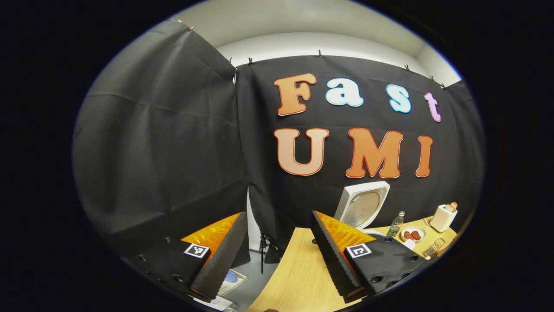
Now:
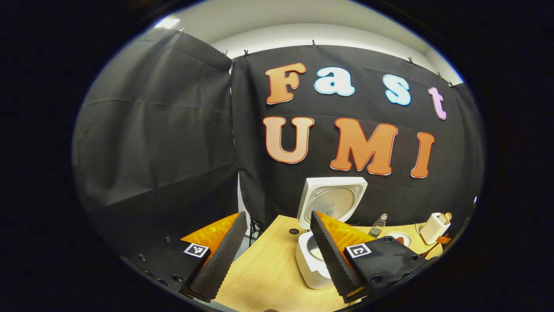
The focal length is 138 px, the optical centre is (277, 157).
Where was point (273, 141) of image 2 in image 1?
[286, 153]
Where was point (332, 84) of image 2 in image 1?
[343, 95]
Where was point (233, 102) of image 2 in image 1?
[239, 113]
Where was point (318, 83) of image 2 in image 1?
[329, 95]
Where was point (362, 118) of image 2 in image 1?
[372, 127]
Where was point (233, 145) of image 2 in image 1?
[241, 159]
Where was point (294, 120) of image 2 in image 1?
[308, 132]
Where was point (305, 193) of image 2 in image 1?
[346, 201]
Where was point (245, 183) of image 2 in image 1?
[255, 199]
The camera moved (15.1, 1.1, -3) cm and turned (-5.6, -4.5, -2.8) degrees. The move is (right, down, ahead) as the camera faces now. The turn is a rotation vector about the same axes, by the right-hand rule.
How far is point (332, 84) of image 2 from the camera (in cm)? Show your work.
Same point in image 1: (343, 95)
Lens distortion: too large to triangulate
Estimated depth ~ 64.5 cm
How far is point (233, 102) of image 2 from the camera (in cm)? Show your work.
Same point in image 1: (239, 113)
Lens distortion: too large to triangulate
Estimated depth ~ 92.1 cm
